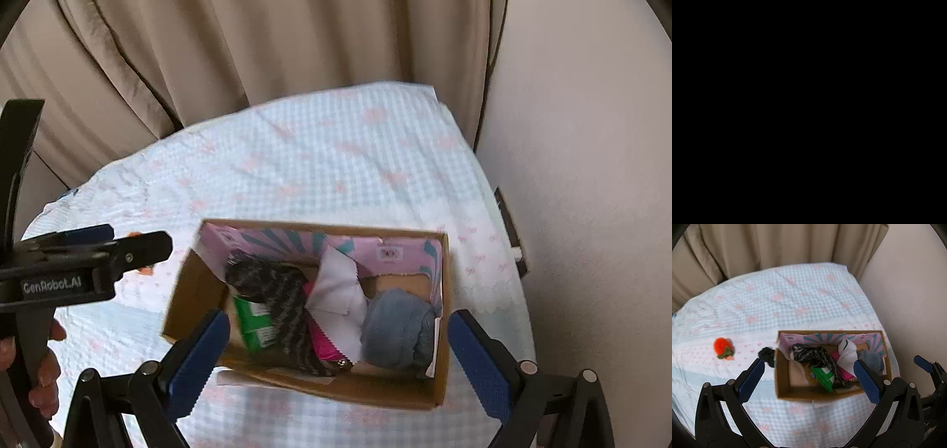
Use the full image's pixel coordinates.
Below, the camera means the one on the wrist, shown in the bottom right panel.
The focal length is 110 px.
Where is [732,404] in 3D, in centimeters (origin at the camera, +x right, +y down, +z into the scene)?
(-4.7, 4.6, 4.1)

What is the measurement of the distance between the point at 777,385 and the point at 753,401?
167mm

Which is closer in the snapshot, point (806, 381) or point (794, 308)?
point (806, 381)

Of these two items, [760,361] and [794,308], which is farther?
[794,308]

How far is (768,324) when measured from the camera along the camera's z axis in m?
0.379

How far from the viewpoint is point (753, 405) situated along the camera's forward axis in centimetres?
25.5

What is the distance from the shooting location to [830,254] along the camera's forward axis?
55.1 cm

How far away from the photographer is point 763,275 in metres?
0.436

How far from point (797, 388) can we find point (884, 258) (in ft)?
2.523

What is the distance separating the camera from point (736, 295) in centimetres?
41.6

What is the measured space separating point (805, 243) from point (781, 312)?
1.449 ft

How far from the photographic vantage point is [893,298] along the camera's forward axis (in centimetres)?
42.9

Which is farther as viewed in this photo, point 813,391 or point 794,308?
point 794,308

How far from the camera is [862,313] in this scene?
16.43 inches

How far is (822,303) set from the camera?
0.431 metres

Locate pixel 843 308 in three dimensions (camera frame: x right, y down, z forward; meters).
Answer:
(0.145, -0.093, 0.423)

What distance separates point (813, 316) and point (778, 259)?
0.479 metres

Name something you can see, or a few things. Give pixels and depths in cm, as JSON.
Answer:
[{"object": "checked tablecloth", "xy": [802, 305], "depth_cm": 42.1}, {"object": "cardboard box", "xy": [782, 379], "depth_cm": 24.8}]
